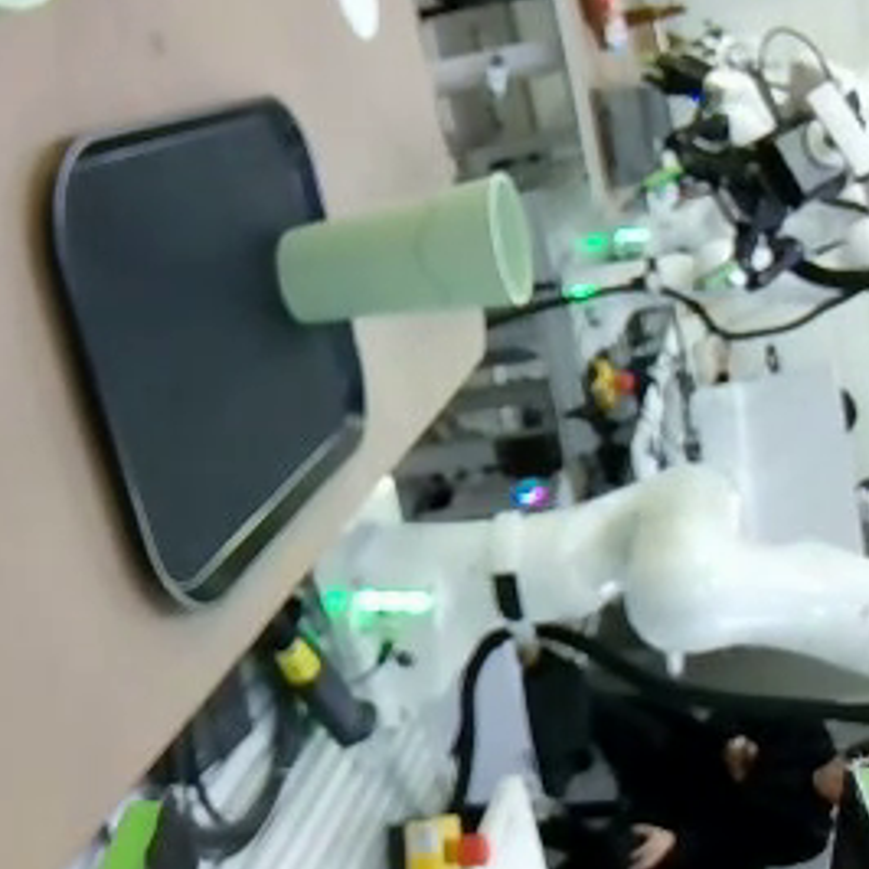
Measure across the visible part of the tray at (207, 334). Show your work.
Real size ≈ 26.1 cm
Edge pixels: (160, 125), (262, 547)
Size in pixels = √((262 − 160)² + (547 − 125)²) = 434 px
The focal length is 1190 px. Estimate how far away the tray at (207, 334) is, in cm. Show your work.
Depth = focal length × real size / size in pixels = 1190 × 26.1 / 434 = 71.6 cm
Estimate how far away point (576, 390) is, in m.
2.550
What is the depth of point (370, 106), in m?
1.041
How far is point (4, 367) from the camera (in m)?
0.519
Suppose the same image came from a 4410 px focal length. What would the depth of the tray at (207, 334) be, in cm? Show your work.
Depth = focal length × real size / size in pixels = 4410 × 26.1 / 434 = 265.2 cm
